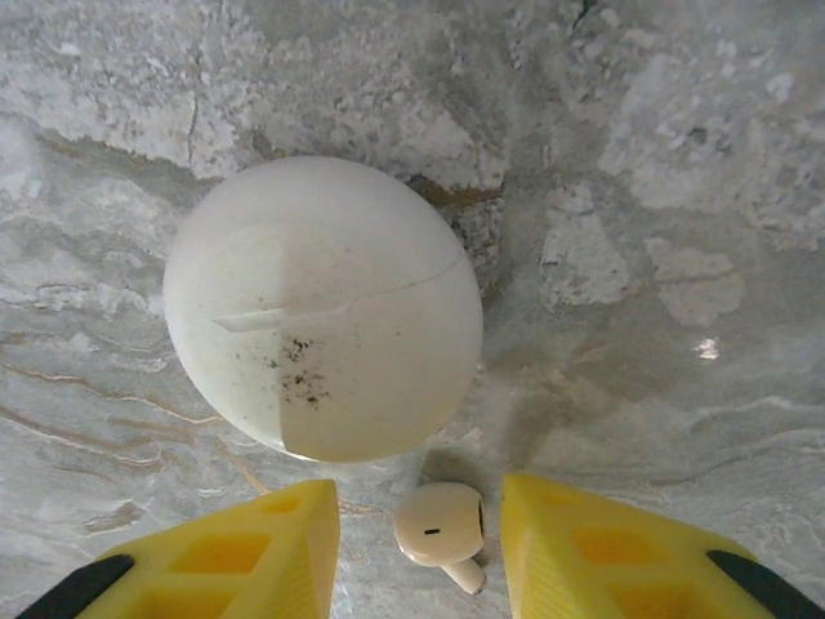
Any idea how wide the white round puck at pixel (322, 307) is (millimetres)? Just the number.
47
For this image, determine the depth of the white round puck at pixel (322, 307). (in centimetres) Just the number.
6.6
